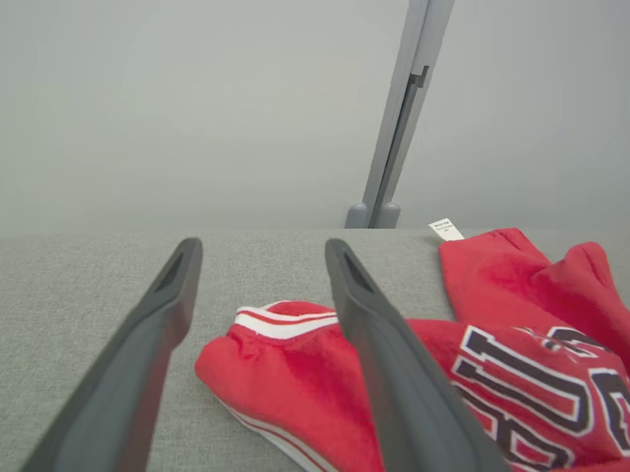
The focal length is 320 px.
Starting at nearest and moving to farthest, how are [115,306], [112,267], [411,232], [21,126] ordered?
1. [115,306]
2. [112,267]
3. [411,232]
4. [21,126]

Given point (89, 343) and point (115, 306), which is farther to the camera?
point (115, 306)

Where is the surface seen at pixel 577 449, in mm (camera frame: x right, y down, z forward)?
(115, 94, 151)

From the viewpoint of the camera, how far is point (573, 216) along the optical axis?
784 mm

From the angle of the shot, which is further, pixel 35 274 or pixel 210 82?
pixel 210 82

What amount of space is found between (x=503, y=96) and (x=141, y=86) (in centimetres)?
61.0

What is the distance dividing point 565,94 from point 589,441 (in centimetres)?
65.5

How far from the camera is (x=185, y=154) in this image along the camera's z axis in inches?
21.47

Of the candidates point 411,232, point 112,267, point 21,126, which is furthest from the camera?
point 21,126

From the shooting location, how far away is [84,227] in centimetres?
59.1

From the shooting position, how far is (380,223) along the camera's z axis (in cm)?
71.1

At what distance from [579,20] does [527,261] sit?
484mm

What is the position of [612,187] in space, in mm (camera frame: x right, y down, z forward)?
(644, -107, 749)

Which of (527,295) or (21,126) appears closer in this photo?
(527,295)

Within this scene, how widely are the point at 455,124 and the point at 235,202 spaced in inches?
16.96

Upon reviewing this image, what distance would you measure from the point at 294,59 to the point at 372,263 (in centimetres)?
35.5

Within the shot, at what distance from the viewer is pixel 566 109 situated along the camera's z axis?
0.621 meters

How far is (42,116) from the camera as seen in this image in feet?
1.519

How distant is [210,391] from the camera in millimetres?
195

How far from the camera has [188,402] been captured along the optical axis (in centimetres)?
18.7

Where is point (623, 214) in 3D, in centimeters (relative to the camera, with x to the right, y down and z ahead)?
(71.5, -5.2, 80.4)

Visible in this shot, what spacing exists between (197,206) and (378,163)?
0.361m

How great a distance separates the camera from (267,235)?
1.180ft
